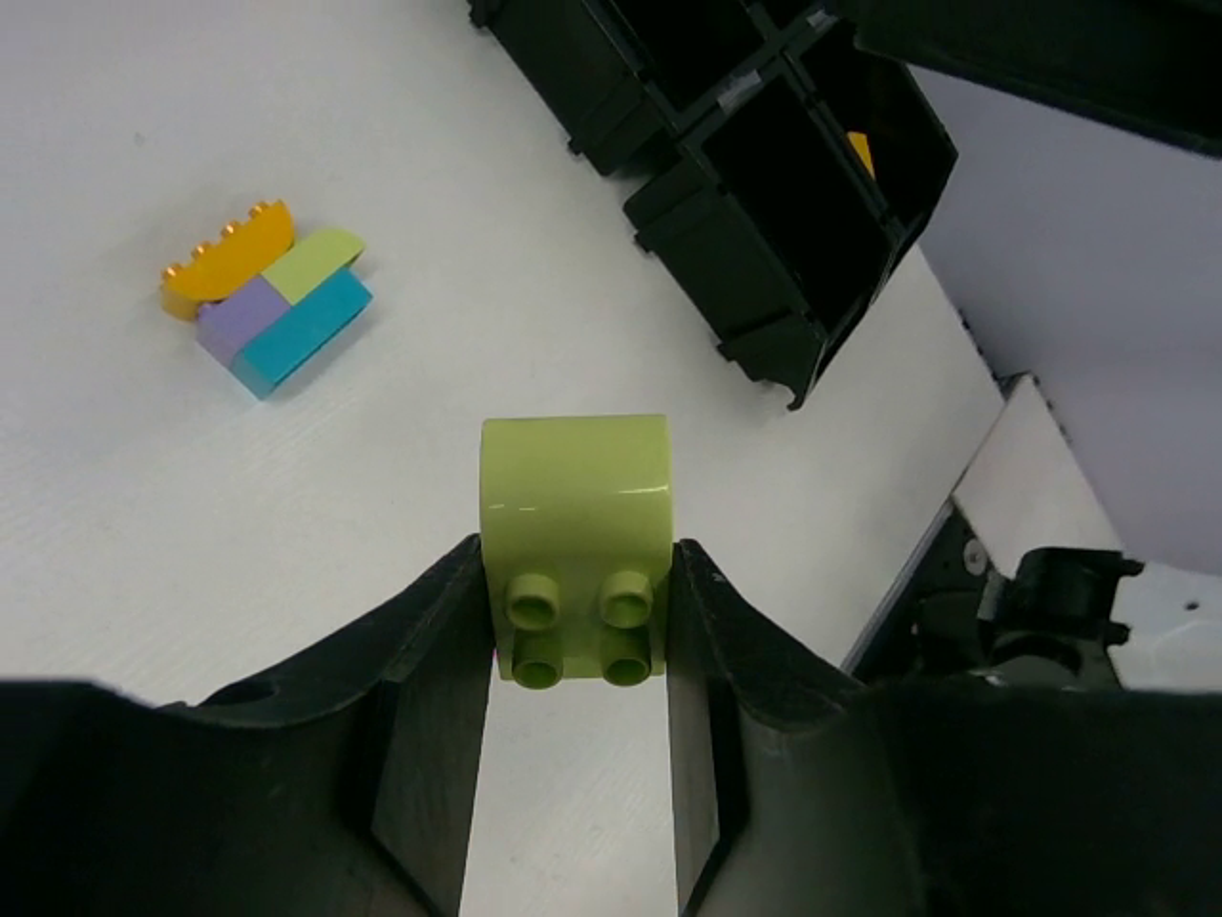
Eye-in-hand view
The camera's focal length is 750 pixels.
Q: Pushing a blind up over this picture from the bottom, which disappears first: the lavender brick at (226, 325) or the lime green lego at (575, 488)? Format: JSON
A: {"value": "the lime green lego"}
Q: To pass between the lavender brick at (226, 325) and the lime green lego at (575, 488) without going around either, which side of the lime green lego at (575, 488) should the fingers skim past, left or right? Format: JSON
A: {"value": "left"}
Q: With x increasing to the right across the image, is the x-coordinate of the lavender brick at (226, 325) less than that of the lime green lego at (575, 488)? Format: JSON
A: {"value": "yes"}
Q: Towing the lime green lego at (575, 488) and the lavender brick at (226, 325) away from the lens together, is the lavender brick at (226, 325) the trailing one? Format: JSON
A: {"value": "no"}
